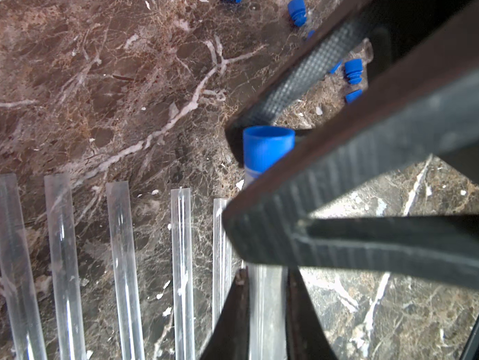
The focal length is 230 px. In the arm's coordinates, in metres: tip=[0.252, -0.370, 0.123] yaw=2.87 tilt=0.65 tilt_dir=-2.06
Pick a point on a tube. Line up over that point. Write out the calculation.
Tube: at (2, 185)
Going straight down, the gripper lands at: (243, 231)
Error right in the image ≈ -0.181 m
Error up in the image ≈ 0.037 m
Image right, in the arm's axes = (cos(yaw), sin(yaw)) = (cos(2.87), sin(2.87)) = (-0.963, 0.268)
Image up, in the arm's axes = (-sin(yaw), cos(yaw)) = (-0.268, -0.963)
Move = error right · image right + error up · image up = -0.181 · (-0.963, 0.268) + 0.037 · (-0.268, -0.963) = (0.164, -0.084) m
New position = tip + move = (0.252, -0.370) + (0.164, -0.084) = (0.416, -0.454) m
Distance to move = √(0.164² + (-0.084)²) = 0.184 m
Lined up before moving (within 0.02 m)? 0.184 ≥ 0.02, so no
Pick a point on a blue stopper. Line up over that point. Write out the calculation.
Blue stopper: at (297, 5)
Going straight down, the gripper lands at: (243, 231)
Error right in the image ≈ 0.048 m
Error up in the image ≈ 0.198 m
Image right, in the arm's axes = (cos(yaw), sin(yaw)) = (cos(2.87), sin(2.87)) = (-0.963, 0.268)
Image up, in the arm's axes = (-sin(yaw), cos(yaw)) = (-0.268, -0.963)
Move = error right · image right + error up · image up = 0.048 · (-0.963, 0.268) + 0.198 · (-0.268, -0.963) = (-0.099, -0.178) m
New position = tip + move = (0.252, -0.370) + (-0.099, -0.178) = (0.153, -0.548) m
Distance to move = √((-0.099)² + (-0.178)²) = 0.204 m
Lined up before moving (within 0.02 m)? 0.204 ≥ 0.02, so no
